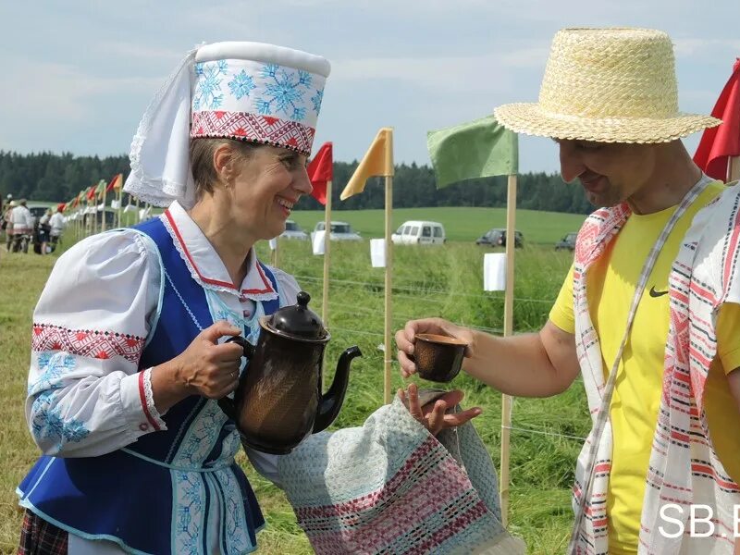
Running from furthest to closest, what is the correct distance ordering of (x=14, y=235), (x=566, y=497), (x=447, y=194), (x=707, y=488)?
1. (x=447, y=194)
2. (x=14, y=235)
3. (x=566, y=497)
4. (x=707, y=488)

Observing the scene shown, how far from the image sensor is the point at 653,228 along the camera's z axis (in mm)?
2244

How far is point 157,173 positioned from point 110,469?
2.32 ft

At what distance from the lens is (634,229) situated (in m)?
2.31

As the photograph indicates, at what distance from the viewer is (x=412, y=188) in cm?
5975

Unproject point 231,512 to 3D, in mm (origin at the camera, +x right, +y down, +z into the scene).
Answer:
(-324, 551, 2308)

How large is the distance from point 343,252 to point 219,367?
15237 millimetres

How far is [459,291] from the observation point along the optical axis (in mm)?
10190

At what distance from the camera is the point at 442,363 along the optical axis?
2.40 meters

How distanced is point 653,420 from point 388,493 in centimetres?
62

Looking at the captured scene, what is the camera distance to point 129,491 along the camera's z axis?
2.13 meters

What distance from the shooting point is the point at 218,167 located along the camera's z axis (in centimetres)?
233

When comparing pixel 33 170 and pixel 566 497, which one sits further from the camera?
pixel 33 170

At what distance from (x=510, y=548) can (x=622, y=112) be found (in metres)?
1.04

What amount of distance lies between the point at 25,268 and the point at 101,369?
1891 cm

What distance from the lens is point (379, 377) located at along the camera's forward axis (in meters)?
7.94

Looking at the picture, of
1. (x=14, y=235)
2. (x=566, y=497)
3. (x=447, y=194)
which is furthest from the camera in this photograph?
(x=447, y=194)

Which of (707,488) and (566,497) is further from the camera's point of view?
(566,497)

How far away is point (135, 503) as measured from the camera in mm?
2129

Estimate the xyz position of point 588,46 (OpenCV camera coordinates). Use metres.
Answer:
(0.50, -0.52, 2.23)

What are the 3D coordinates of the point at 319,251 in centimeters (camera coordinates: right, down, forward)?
(-44, -23, 862)

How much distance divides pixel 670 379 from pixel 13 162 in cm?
7023

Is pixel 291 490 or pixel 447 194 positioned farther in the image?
pixel 447 194
